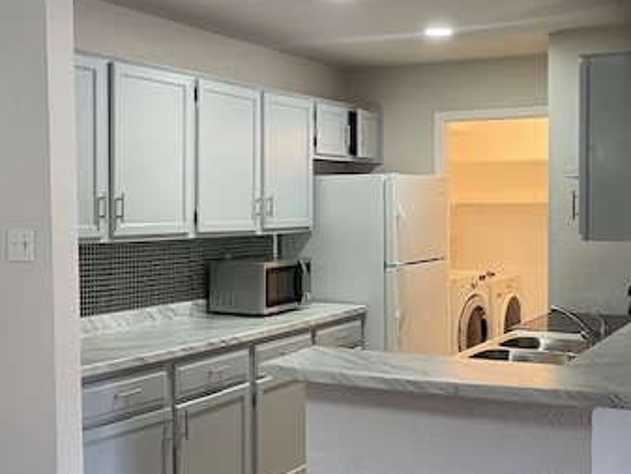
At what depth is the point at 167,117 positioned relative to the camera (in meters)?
3.89

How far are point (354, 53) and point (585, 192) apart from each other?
79.0 inches

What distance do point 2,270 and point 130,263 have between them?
4.04 ft

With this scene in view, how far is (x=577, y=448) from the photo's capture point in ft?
6.44

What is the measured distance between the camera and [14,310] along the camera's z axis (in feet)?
9.70

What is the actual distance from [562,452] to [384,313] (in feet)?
9.19

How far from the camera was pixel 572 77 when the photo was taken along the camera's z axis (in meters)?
4.43

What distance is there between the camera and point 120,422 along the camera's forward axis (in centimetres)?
328

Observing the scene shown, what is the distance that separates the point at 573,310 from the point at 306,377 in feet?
8.71

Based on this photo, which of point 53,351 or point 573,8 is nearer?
point 53,351

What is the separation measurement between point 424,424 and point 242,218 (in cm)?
238

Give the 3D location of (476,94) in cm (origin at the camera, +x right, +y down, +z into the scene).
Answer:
(99, -88, 534)

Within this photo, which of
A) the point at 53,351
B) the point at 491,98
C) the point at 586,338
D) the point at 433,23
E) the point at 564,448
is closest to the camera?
the point at 564,448

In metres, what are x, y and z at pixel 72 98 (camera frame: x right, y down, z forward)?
(-0.80, -0.46, 2.97)

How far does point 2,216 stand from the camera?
2.97 metres

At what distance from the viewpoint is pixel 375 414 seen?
220 centimetres

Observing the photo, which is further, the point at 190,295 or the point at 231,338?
the point at 190,295

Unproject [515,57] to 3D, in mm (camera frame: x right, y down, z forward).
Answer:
(1205, -1081, 5187)

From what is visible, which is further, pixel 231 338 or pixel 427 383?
pixel 231 338

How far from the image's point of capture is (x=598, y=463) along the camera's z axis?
200cm

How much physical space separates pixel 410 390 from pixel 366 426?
0.23 metres

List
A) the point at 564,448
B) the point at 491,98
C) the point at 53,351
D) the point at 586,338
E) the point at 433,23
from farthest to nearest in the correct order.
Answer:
1. the point at 491,98
2. the point at 433,23
3. the point at 586,338
4. the point at 53,351
5. the point at 564,448

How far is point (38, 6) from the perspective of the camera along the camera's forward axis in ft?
9.39
